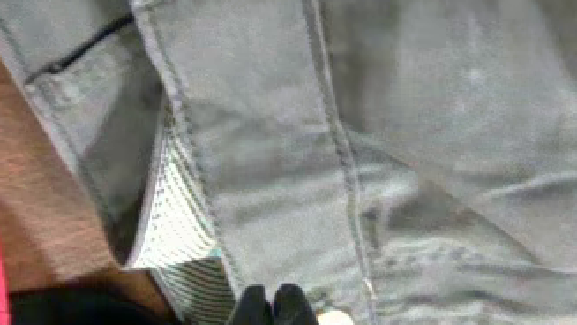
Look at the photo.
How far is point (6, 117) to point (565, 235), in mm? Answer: About 172 millimetres
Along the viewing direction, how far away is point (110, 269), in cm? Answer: About 17.7 centimetres
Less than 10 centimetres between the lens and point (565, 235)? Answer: Nope
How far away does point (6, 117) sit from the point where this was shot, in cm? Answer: About 15.8 centimetres
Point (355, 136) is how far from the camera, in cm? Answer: About 16.0 centimetres
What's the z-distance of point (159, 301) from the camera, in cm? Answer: About 18.1 centimetres
